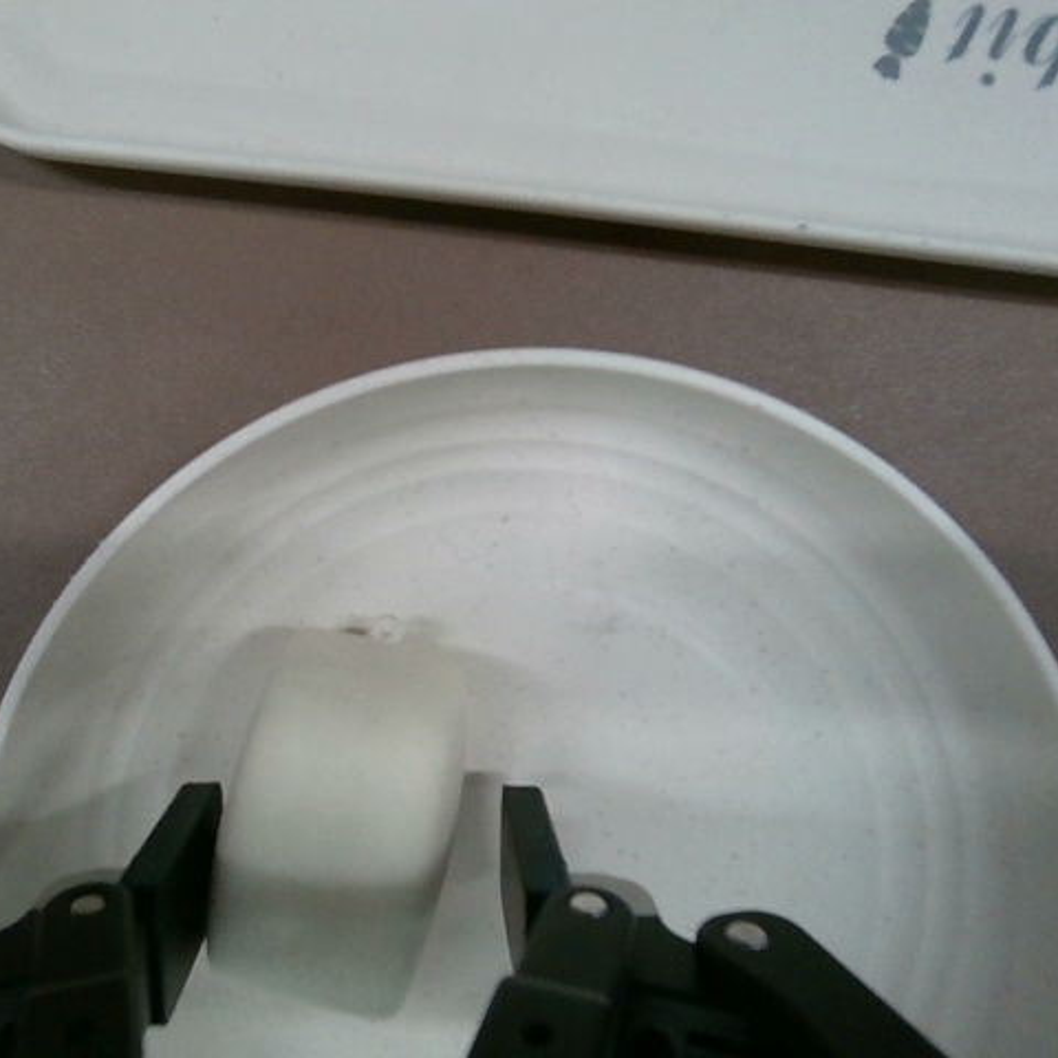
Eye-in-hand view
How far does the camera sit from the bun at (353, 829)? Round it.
Depth: 13cm.
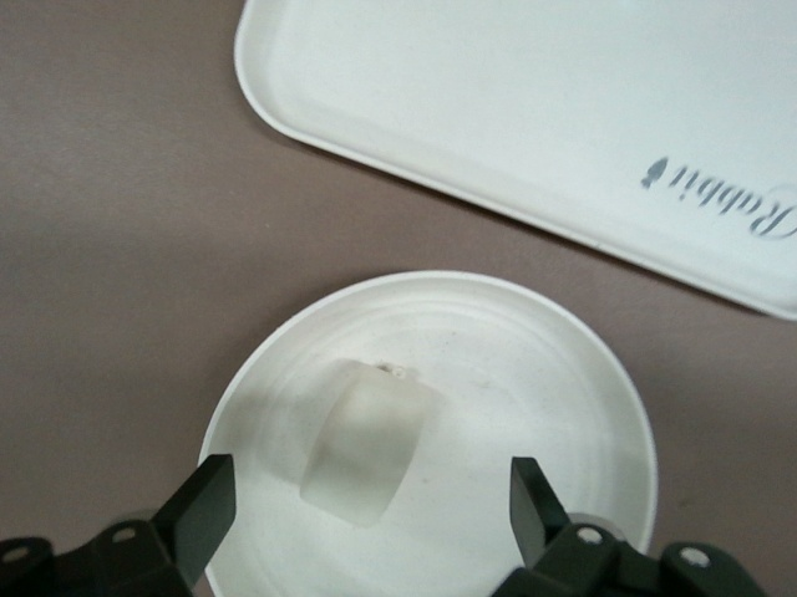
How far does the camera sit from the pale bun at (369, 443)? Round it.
Depth: 21cm.
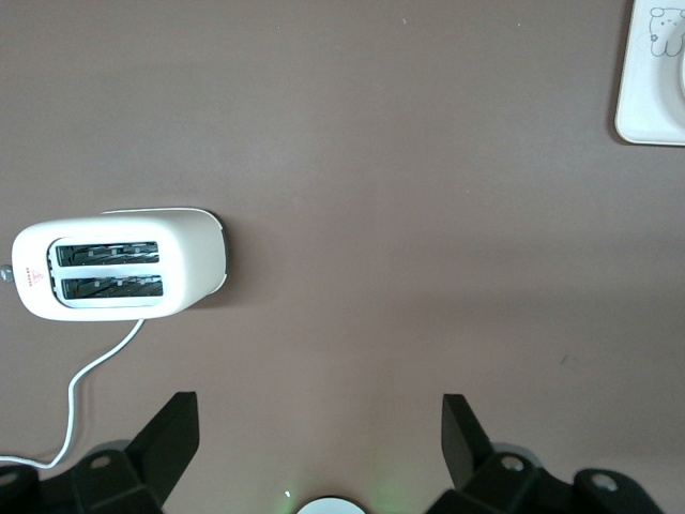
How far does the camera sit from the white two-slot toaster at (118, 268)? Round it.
Depth: 53cm.
